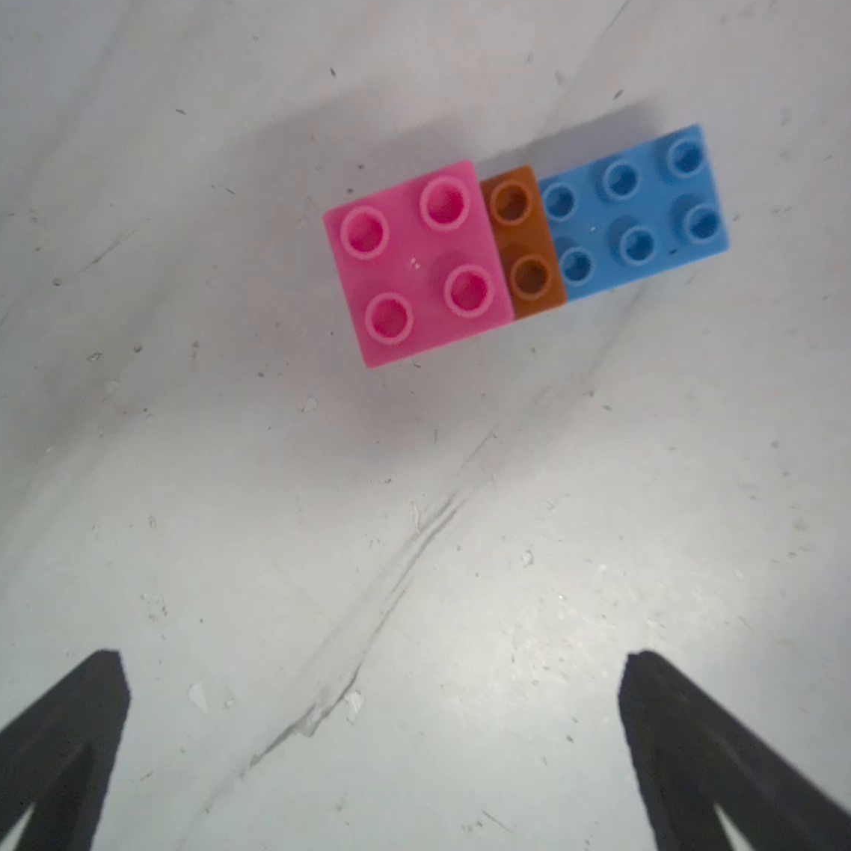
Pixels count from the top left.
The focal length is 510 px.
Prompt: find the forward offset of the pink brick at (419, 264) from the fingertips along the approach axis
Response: 4.0 centimetres ahead.

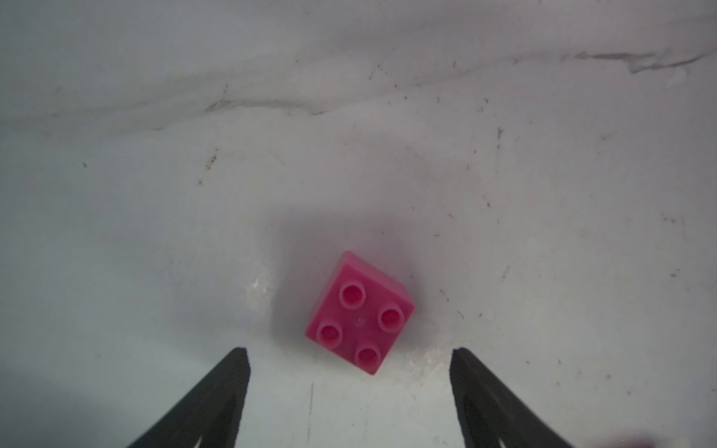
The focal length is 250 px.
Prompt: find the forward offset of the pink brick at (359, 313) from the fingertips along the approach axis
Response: 0.6 centimetres ahead.

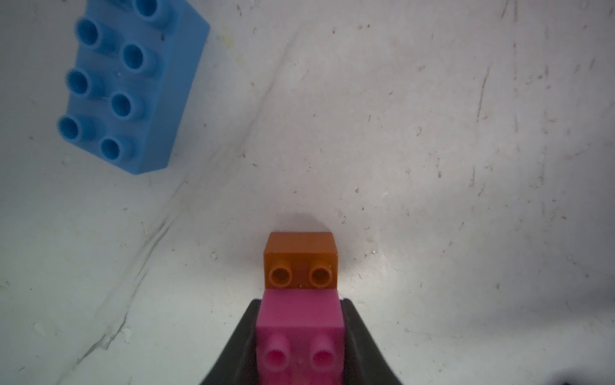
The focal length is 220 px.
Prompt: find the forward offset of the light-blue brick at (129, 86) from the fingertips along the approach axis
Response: 2.4 centimetres ahead.

